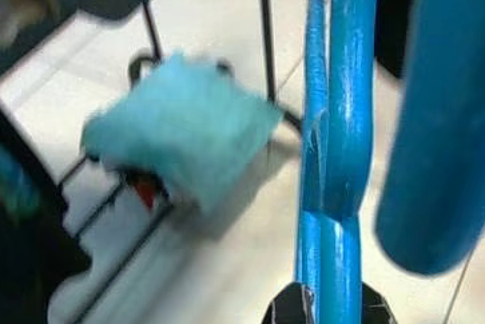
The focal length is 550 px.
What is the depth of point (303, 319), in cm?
8.7
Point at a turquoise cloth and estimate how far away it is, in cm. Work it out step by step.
Location: (187, 126)
Edges: (128, 95), (242, 171)
Size in pixels = √((242 - 128)² + (171 - 95)²) = 137 px
Actual size ≈ 25.1 cm
Depth = focal length × actual size / size in pixels = 550 × 25.1 / 137 = 100.8 cm
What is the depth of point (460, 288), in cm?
102.5
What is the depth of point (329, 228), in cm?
8.6
